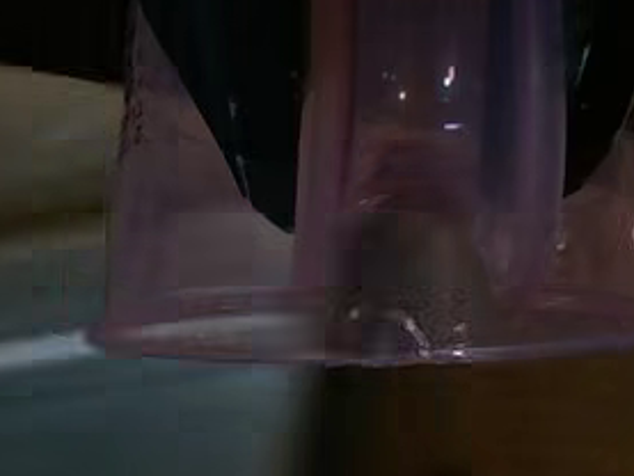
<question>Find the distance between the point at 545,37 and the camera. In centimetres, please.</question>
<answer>~7.5 cm</answer>
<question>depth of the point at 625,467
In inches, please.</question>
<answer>~29.9 in</answer>
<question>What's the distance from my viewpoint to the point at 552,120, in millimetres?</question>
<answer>~78 mm</answer>
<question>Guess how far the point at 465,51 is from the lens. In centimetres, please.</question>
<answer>~7.8 cm</answer>
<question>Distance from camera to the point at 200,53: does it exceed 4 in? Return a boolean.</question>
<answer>False</answer>
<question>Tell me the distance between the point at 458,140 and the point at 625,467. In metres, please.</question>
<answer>~0.755 m</answer>
